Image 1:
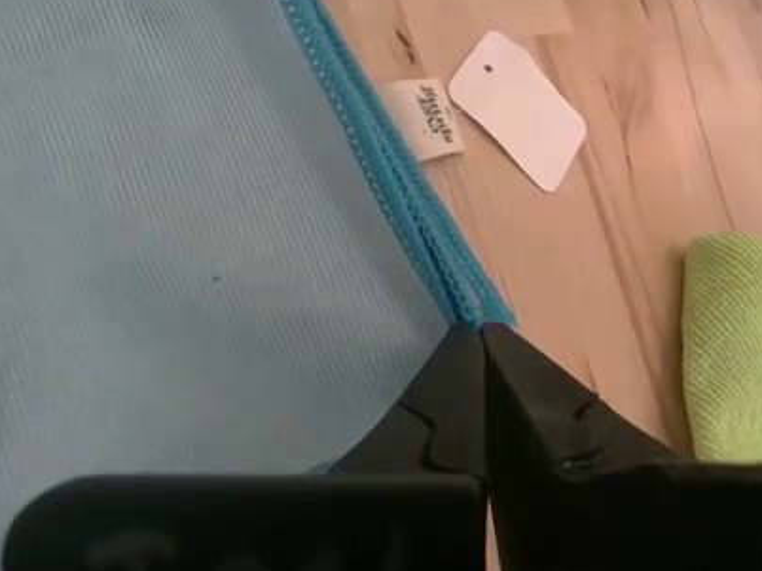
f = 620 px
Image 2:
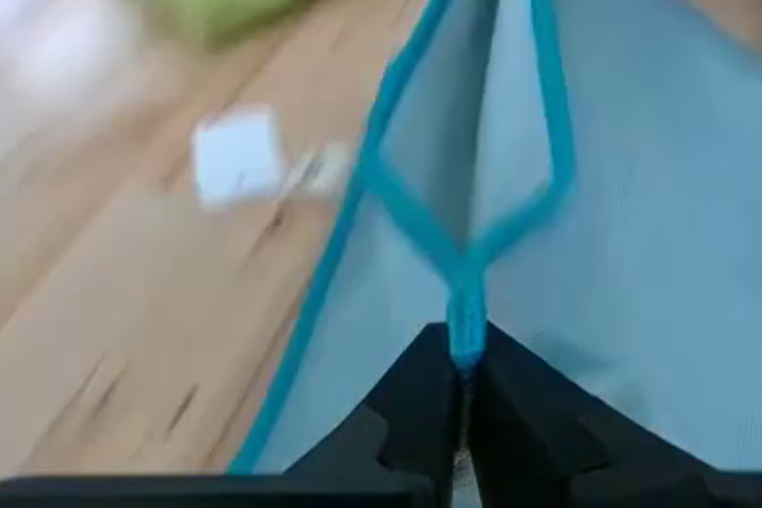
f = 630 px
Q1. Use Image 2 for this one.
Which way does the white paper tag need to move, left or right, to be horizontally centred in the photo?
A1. right

